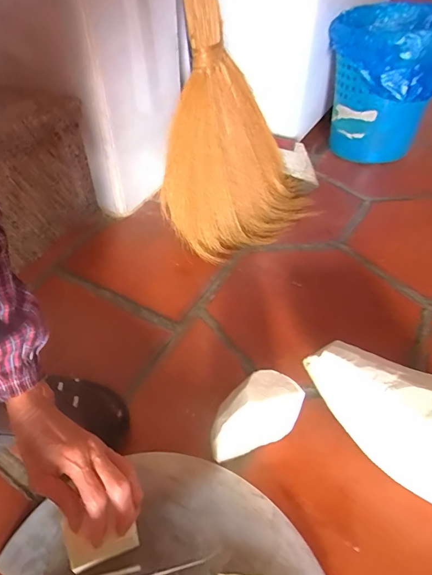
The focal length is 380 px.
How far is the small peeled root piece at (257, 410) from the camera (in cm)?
39.4
